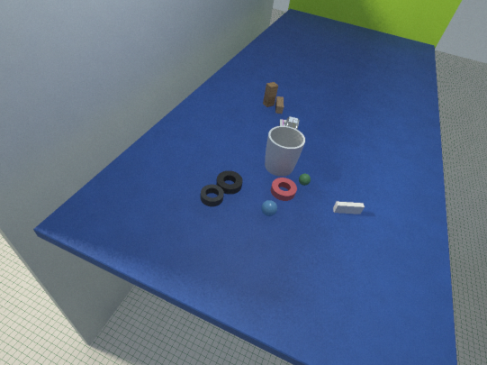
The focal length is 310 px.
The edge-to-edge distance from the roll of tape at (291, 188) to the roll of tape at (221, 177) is 7.5 centimeters.
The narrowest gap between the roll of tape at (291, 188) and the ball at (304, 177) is 2.1 centimeters.
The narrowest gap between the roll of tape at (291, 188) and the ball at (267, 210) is 3.7 centimeters.
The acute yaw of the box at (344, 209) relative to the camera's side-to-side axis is 1 degree.
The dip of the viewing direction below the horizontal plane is 45 degrees.
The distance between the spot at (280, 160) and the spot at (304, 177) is 7.8 centimeters.
